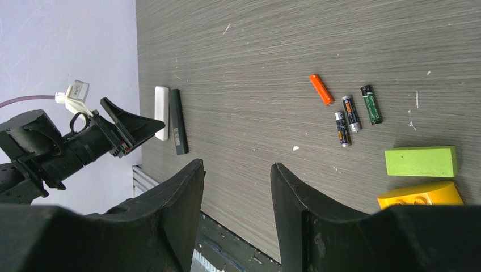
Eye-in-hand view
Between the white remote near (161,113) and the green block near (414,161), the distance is 0.538 m.
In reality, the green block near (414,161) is 0.026 m wide.
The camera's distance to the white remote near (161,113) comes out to 0.613 m.
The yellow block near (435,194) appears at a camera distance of 0.200 m.
